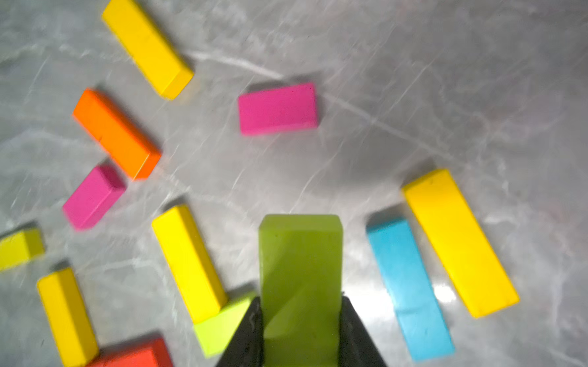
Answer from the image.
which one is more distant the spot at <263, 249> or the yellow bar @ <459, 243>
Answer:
the yellow bar @ <459, 243>
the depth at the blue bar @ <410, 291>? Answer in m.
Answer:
0.153 metres
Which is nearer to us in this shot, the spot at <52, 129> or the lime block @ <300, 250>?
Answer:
the lime block @ <300, 250>
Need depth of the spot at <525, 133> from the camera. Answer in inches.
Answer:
5.8 inches
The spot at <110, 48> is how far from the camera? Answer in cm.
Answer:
21.2 centimetres
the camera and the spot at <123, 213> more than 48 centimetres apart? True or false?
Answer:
false
